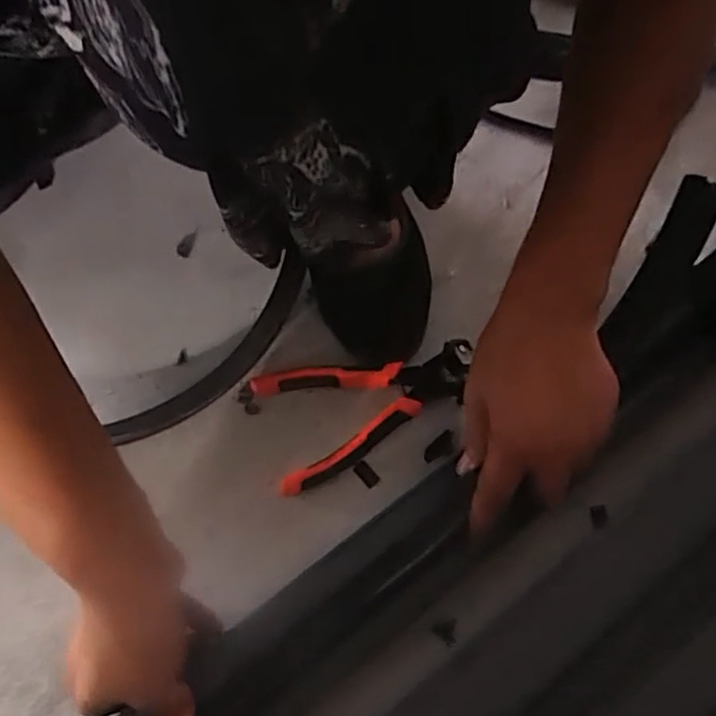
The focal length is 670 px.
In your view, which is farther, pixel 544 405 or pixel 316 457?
pixel 316 457

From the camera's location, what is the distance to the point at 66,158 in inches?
24.23

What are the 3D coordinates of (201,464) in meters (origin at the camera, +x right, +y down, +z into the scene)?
(-0.114, 0.080, 0.484)

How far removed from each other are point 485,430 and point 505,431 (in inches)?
0.53

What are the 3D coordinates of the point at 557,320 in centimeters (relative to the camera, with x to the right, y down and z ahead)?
(11.2, -2.0, 37.8)

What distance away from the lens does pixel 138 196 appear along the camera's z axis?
643 millimetres

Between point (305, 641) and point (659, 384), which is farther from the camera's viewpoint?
point (659, 384)

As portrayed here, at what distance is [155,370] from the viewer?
526 millimetres

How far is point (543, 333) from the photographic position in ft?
1.24

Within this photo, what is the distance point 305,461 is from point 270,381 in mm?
66

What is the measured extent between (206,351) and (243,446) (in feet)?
0.28

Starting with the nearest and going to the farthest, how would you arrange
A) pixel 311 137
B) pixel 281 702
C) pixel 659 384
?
pixel 311 137 → pixel 281 702 → pixel 659 384

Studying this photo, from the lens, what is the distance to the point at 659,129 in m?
0.36

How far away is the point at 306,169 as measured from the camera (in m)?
0.19

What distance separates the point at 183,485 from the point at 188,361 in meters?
0.11

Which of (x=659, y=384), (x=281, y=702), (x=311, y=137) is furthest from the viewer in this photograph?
(x=659, y=384)

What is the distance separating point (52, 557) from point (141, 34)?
237 millimetres

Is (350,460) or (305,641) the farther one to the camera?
(350,460)

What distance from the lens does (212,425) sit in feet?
1.64

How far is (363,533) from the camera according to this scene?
1.423 feet

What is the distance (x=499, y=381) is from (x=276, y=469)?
18.9cm

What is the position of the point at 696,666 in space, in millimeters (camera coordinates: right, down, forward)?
(190, 174, 362)

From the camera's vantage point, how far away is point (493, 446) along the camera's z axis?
0.39 m
